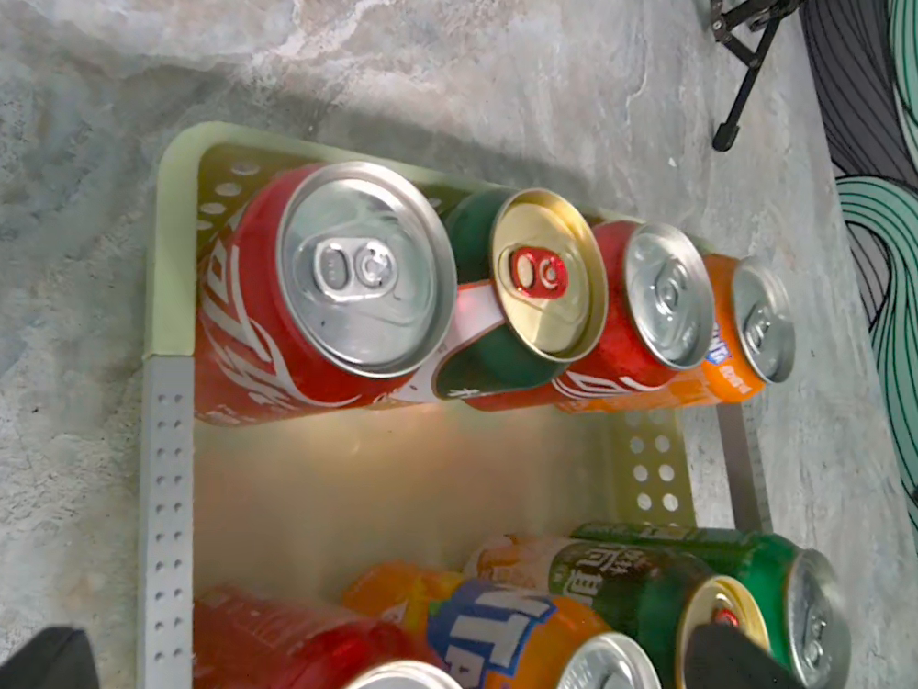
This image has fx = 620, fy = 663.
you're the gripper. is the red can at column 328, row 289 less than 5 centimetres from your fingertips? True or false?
False
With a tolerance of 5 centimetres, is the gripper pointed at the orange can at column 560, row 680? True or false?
False
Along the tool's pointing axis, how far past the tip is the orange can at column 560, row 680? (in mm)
~43 millimetres
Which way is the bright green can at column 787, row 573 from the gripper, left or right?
Right
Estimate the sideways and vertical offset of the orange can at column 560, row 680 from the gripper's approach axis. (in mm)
Right: 46 millimetres, down: 70 millimetres
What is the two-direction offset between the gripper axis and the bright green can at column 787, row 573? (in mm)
Right: 158 millimetres, down: 110 millimetres
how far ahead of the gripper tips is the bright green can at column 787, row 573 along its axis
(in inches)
~4.4 inches
